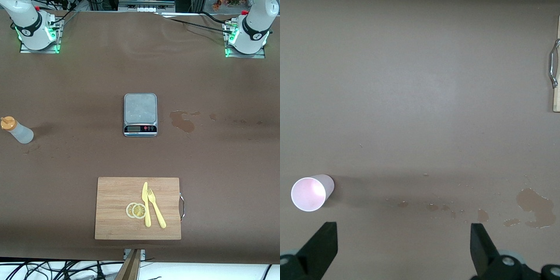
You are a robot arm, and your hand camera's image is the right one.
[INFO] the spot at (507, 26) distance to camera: 555 mm
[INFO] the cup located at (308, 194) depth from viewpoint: 545 mm
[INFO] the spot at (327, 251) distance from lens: 133 mm
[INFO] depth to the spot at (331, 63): 554 mm
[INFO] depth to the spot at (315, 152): 570 mm
